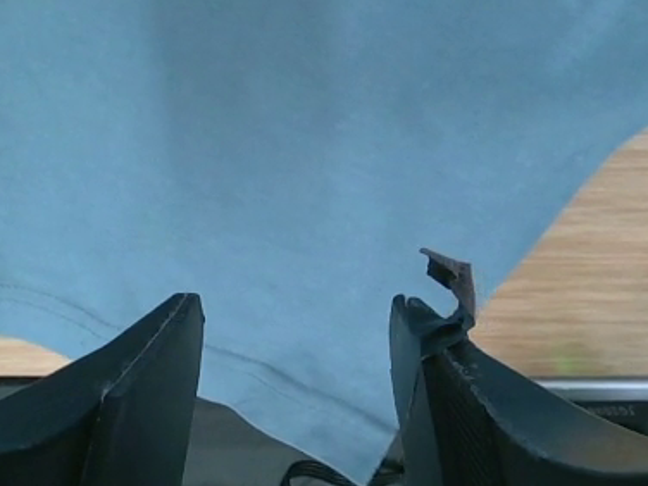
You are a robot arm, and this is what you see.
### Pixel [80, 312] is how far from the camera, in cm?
24.1

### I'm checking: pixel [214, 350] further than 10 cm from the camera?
Yes

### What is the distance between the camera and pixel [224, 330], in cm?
24.7

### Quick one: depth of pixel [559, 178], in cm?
21.0

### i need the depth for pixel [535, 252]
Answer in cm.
22.8

